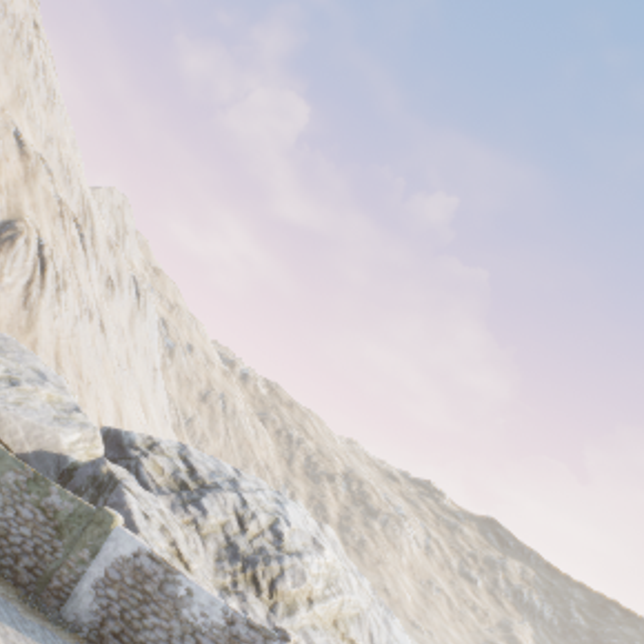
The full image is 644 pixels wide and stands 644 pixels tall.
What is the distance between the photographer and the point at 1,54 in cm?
7274

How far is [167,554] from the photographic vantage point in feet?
69.9

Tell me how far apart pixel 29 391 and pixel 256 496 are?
454 inches

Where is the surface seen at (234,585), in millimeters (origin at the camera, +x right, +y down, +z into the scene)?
(-3191, 9443, 24079)

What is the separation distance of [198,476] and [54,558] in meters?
11.3

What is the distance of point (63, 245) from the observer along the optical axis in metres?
60.3

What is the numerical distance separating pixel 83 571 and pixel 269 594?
28.7 feet

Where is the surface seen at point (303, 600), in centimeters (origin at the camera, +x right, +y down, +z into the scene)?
(-81, 1079, 2620)

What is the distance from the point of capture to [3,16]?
7544 cm

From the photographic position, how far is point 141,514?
21.8 m

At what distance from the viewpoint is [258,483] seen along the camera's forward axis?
33.6m

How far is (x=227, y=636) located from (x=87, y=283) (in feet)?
171

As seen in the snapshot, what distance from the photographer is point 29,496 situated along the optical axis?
62.8ft

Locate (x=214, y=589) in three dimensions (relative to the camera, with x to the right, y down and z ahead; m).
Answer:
(-3.69, 9.09, 22.71)

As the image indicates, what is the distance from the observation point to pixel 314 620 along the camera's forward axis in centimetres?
2597

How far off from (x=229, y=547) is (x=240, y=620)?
26.8ft

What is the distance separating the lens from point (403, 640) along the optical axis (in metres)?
32.1
